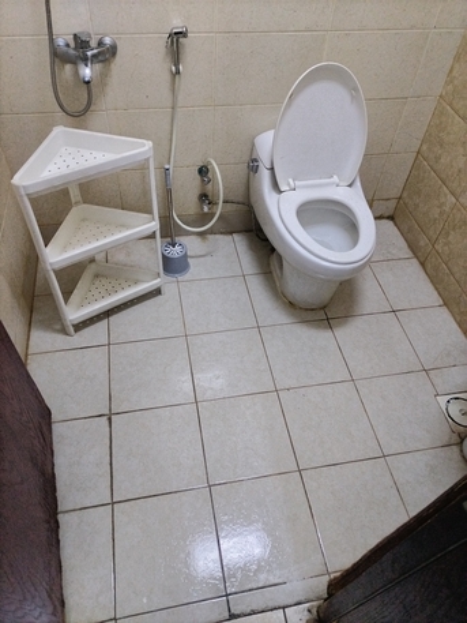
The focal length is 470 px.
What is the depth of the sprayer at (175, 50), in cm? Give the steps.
Opposite edges: (183, 25), (174, 76)
Physical span ≈ 17.0 cm
Span in the image = √((183 - 174)² + (76 - 25)²) = 52 px
Distance = focal length · physical span / span in the image = 470 · 17.0 / 52 = 153.7 cm
